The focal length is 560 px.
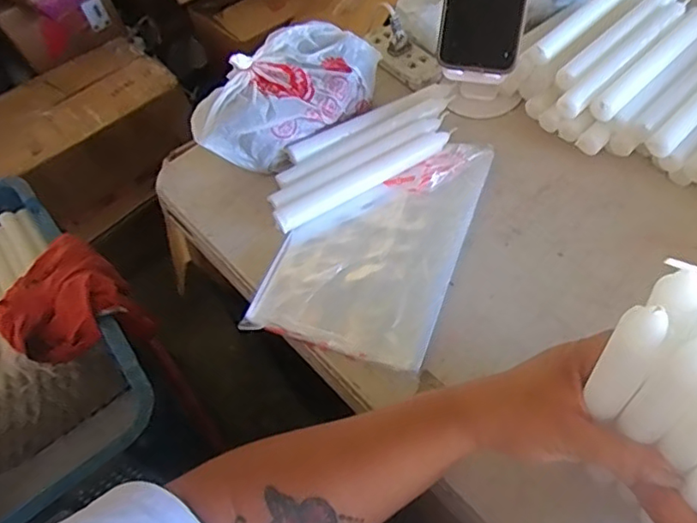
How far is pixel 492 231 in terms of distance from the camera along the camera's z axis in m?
0.515

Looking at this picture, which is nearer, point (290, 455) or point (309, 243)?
point (290, 455)

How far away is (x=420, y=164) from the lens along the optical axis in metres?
0.565

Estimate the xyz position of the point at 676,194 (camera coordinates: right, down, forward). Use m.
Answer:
(0.310, -0.064, 0.512)

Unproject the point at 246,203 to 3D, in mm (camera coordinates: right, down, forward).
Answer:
(-103, -59, 579)

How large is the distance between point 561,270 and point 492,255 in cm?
6.1

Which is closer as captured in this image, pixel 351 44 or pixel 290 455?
pixel 290 455

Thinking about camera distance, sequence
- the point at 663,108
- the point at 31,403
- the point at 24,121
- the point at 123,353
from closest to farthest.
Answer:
the point at 663,108 → the point at 123,353 → the point at 31,403 → the point at 24,121

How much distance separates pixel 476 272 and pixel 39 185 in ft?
3.597

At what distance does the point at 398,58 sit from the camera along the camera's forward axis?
26.14 inches

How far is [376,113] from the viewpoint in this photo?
0.597m

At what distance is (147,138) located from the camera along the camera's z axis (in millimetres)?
1319

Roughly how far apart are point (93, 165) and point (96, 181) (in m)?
0.053

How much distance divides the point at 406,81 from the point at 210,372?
89.8 centimetres

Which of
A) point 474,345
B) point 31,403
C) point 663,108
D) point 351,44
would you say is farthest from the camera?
point 31,403

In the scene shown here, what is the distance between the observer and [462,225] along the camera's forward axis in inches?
20.44

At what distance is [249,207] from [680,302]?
425 mm

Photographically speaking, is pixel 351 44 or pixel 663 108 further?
pixel 351 44

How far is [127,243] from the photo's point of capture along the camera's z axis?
4.355 ft

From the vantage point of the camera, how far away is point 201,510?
0.357 metres

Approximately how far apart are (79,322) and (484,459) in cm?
54.5

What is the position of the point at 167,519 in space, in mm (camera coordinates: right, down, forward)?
(-105, 151, 336)

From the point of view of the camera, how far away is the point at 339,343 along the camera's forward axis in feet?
1.524
